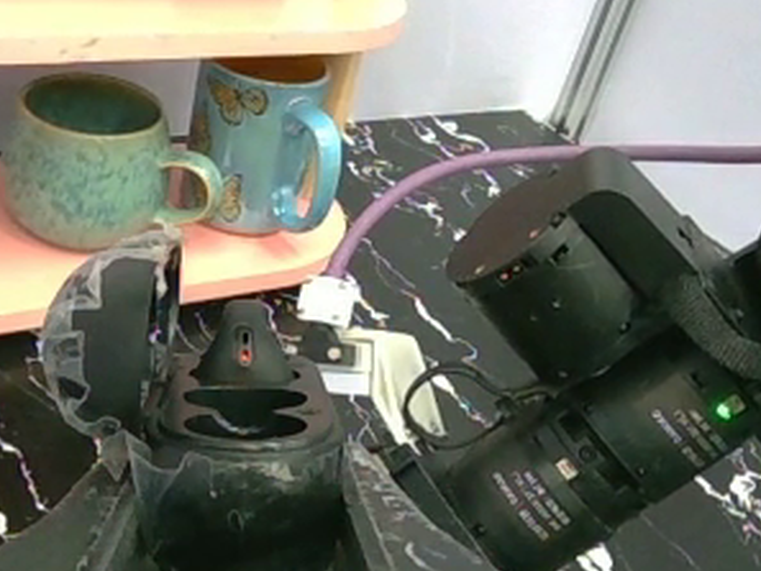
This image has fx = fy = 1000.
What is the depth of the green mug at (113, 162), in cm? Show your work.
Real size ~ 12.8 cm
Edge pixels: (3, 162), (211, 162)
Size in pixels = 211 - 3 = 208 px
Distance from the camera = focal length * real size / size in pixels = 1000 * 12.8 / 208 = 61.5 cm
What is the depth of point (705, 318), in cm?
32.1
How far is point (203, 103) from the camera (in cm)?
65.2
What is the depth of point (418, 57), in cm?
95.2
